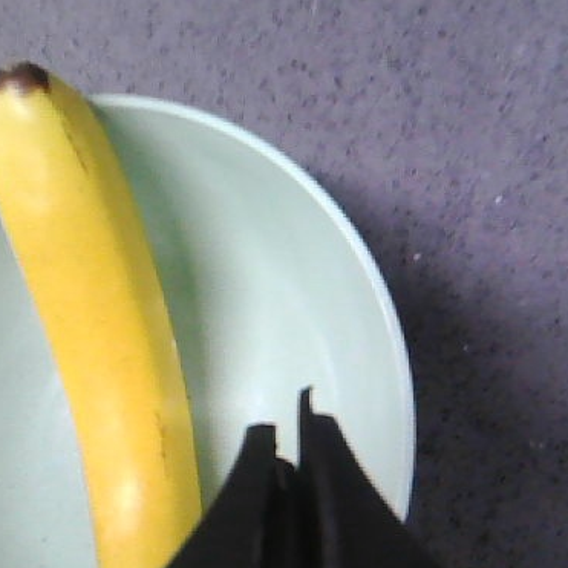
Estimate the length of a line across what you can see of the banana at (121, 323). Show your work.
Actual size ≈ 3.8 cm
Endpoints: (49, 343), (165, 311)
Size in the image = sqrt((165 - 49)^2 + (343 - 311)^2) = 120 px
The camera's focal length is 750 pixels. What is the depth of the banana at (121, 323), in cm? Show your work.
Depth = focal length * actual size / size in the image = 750 * 3.8 / 120 = 23.8 cm
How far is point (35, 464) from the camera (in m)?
0.292
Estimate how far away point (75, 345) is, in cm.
24.0
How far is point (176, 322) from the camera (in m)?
0.297
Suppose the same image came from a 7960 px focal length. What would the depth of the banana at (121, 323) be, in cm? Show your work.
Depth = focal length * actual size / size in the image = 7960 * 3.8 / 120 = 252.1 cm
